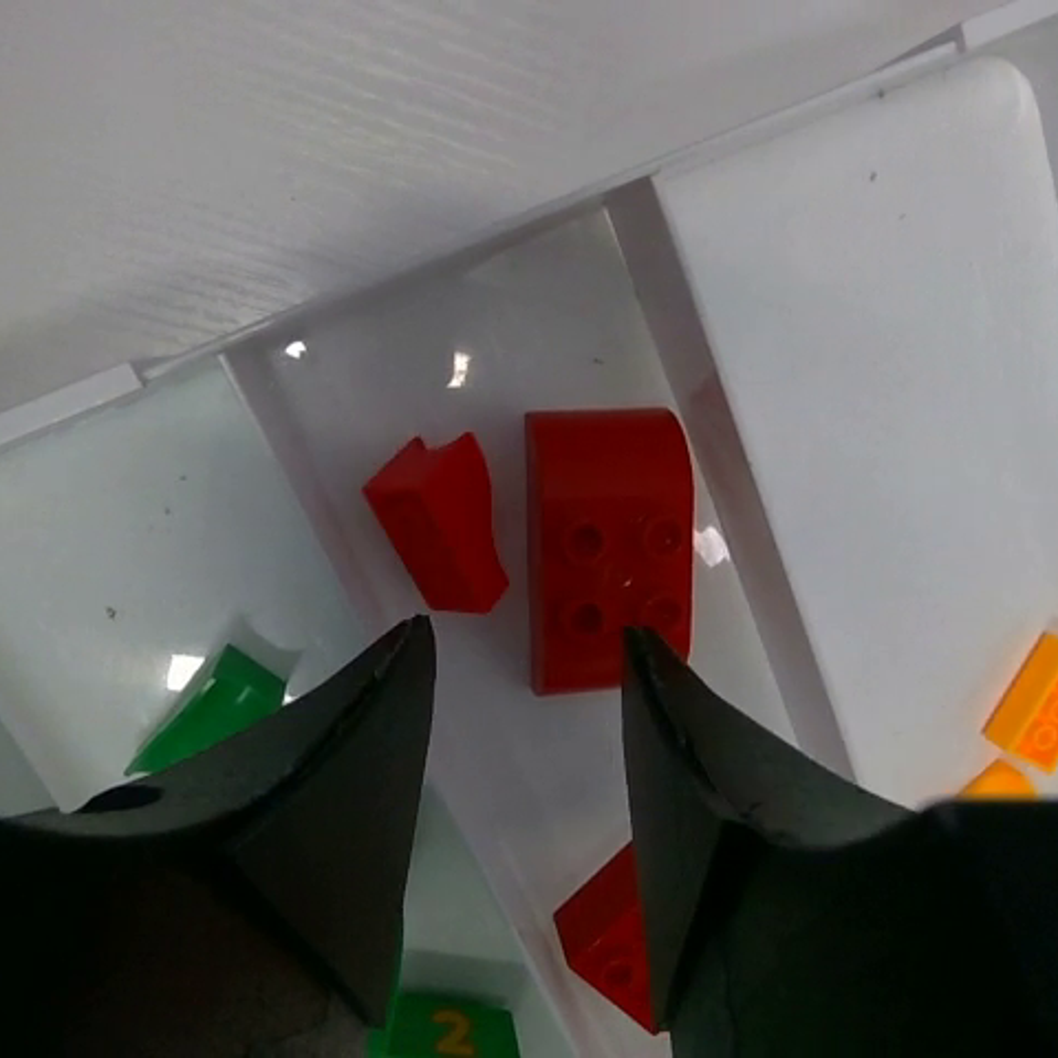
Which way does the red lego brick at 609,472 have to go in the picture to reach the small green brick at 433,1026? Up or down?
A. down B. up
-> A
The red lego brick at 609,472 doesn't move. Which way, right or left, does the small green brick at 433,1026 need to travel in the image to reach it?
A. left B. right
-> B
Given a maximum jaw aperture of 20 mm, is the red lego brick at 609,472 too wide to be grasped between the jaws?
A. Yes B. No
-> A
